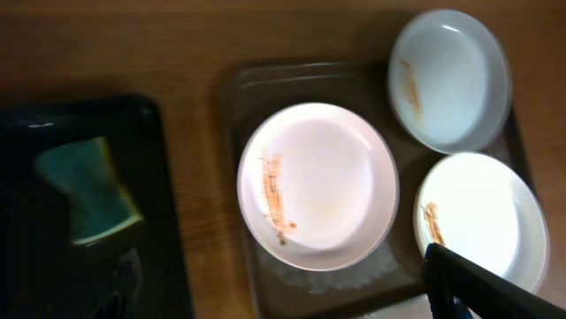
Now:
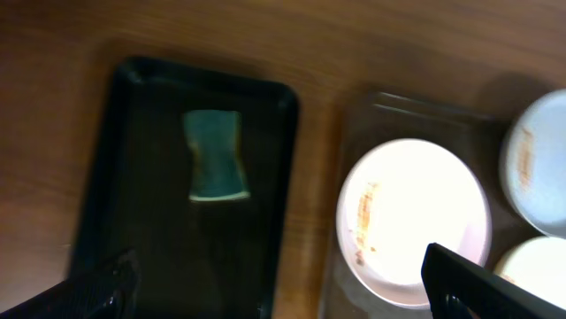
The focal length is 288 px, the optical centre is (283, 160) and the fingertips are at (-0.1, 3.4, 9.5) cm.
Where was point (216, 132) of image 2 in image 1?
[78, 166]
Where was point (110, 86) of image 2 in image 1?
out of view
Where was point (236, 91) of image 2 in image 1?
[90, 116]
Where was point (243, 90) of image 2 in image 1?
[96, 113]
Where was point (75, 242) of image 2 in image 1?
out of view
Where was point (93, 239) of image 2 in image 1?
out of view
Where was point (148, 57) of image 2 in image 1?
out of view
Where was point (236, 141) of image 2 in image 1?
[110, 167]
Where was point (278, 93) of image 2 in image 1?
[134, 104]
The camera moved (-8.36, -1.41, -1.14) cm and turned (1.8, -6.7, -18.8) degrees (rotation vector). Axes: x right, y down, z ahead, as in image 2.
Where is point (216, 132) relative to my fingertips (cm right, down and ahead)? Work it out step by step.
Same point in image 1: (78, 166)
Lens distortion: small
With the camera's turn undone = (78, 166) rotated by (-1.8, 6.7, 18.8) degrees = (132, 118)
Disparity in x = 132 − 216 = -84 px
Pixels from centre = 132 − 283 = -151 px
Depth = (focal length × move right − pixels from centre × move ahead) ÷ disparity = (288 × (-8.36) − (-151) × (-1.14)) ÷ (-84) = (-2407.68 − 172.14) ÷ (-84) = -2579.82 ÷ (-84) = 30.7 cm
Right of the camera = (x − centre x) × depth ÷ focal length = (216 − 283) × 30.7 ÷ 288 = -7.1 cm
Down from the camera = (y − centre y) × depth ÷ focal length = (132 − 160) × 30.7 ÷ 288 = -3.0 cm
From the fingertips = (right, down, depth) − fingertips = (-7.1, -3.0, 30.7) − (-0.1, 3.4, 9.5) = (-7.0, -6.4, 21.2) cm
Is that point where the fingertips would close? no
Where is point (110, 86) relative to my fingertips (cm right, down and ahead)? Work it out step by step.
Same point in image 1: out of view, so can't triangulate
Depth ≈ 27.2 cm
Right of the camera ≈ -16.6 cm
Down from the camera ≈ -7.0 cm
From the fingertips = (right, down, depth) − fingertips = (-16.6, -7.0, 27.2) − (-0.1, 3.4, 9.5) = (-16.5, -10.4, 17.7) cm
Is that point where the fingertips would close? no
